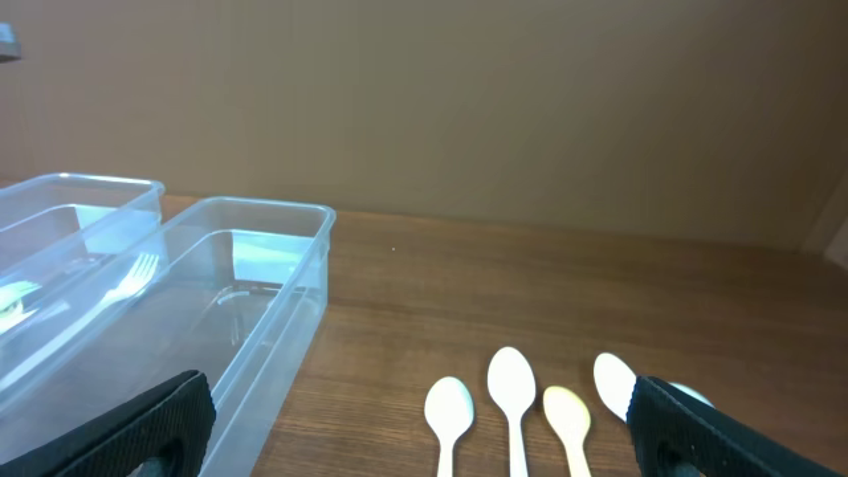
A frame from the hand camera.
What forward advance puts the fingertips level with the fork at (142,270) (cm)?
22.5 centimeters

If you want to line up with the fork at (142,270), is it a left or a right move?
left

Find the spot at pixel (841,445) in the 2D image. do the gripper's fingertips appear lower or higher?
higher

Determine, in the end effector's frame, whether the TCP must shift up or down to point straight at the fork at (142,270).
down

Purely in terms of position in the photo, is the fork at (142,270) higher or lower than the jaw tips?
higher

